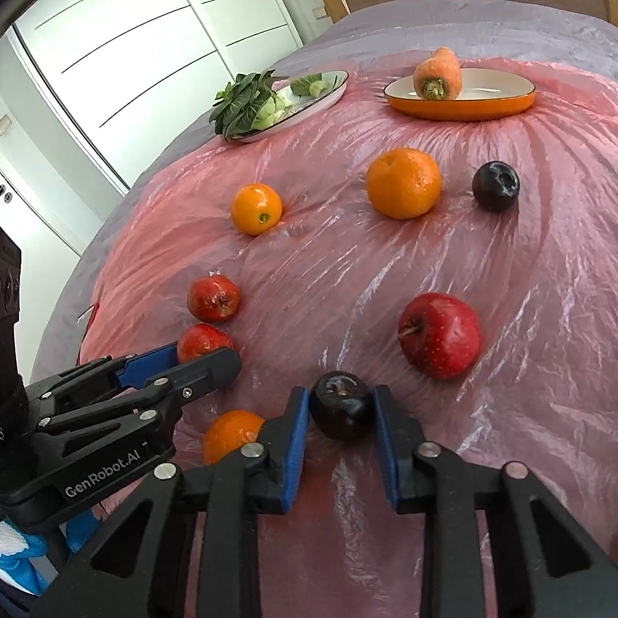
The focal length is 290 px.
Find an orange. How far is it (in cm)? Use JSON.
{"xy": [404, 183], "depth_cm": 14.2}
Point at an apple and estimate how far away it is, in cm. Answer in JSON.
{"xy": [198, 340], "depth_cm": 14.5}
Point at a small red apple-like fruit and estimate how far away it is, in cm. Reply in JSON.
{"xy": [439, 329], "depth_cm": 9.7}
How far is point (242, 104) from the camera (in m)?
0.282
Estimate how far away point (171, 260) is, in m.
0.209
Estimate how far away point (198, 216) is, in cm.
22.7
